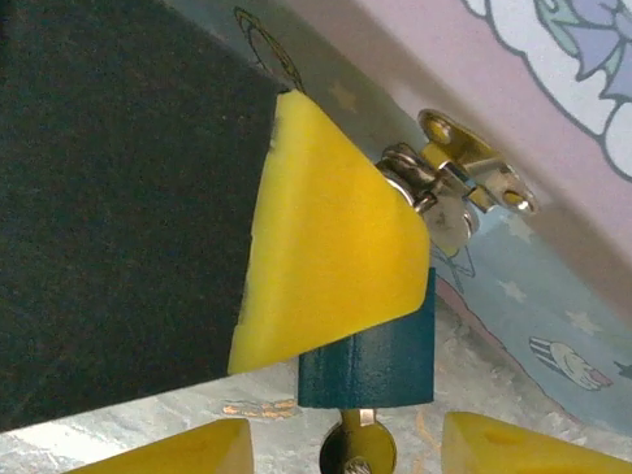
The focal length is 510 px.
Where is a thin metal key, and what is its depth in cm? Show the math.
Position in the image: (359, 448)
Endpoints: (320, 455), (395, 455)
Size in the image = 395 - 320 = 75 px
True size: about 1.4 cm
Depth = focal length * true size / size in the image = 510 * 1.4 / 75 = 9.5 cm
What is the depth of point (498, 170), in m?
0.073
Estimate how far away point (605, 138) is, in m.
0.067
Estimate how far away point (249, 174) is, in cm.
6.1
